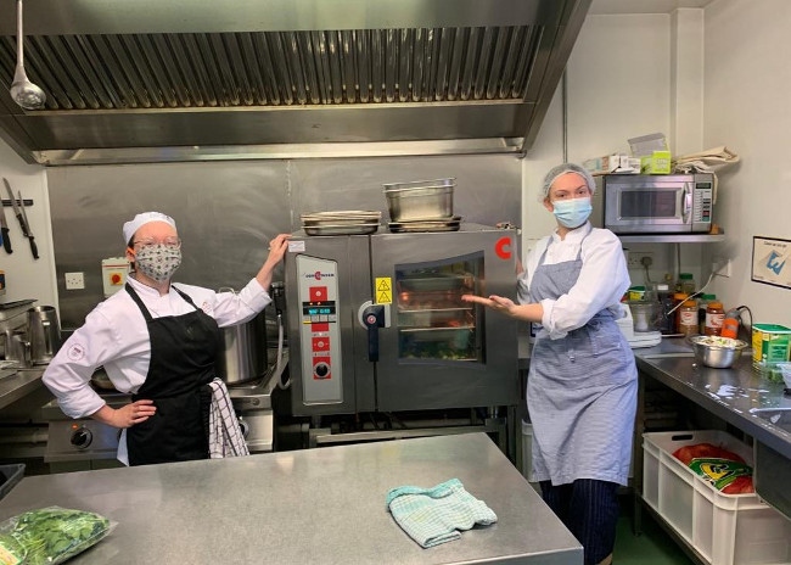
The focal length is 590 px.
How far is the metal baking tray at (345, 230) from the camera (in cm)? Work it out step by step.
Edge pixels: (304, 231), (378, 229)
True span across the line of sight ≈ 30.0 cm
Span in pixels = √((378 - 304)² + (231 - 229)²) = 74 px
Distance from the camera = focal length × true span / span in pixels = 590 × 30.0 / 74 = 239.2 cm
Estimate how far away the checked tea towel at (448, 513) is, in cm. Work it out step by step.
Edge pixels: (400, 527), (482, 500)
True span across the line of sight ≈ 17.9 cm
Span in pixels = √((482 - 400)² + (527 - 500)²) = 86 px
Distance from the camera = focal length × true span / span in pixels = 590 × 17.9 / 86 = 122.8 cm
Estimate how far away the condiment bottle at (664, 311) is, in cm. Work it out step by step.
Edge pixels: (665, 284), (663, 333)
True span across the line of sight ≈ 25.8 cm
Span in pixels = √((665 - 663)² + (333 - 284)²) = 49 px
Distance from the camera = focal length × true span / span in pixels = 590 × 25.8 / 49 = 310.7 cm
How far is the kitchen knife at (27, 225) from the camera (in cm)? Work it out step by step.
Edge pixels: (18, 193), (36, 259)
True span across the line of sight ≈ 35.3 cm
Span in pixels = √((36 - 18)² + (259 - 193)²) = 68 px
Distance from the camera = focal length × true span / span in pixels = 590 × 35.3 / 68 = 306.3 cm
